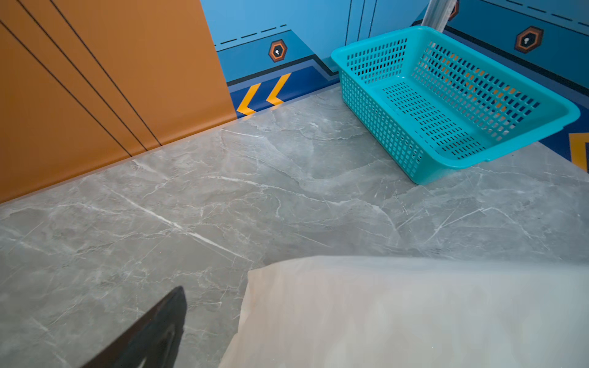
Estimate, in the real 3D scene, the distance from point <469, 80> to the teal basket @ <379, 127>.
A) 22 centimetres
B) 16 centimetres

A)

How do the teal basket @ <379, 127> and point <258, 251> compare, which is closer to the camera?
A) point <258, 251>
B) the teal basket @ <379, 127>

A)

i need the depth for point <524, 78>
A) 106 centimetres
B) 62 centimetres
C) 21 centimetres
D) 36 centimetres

D)

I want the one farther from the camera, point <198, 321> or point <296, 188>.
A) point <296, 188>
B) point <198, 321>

A)

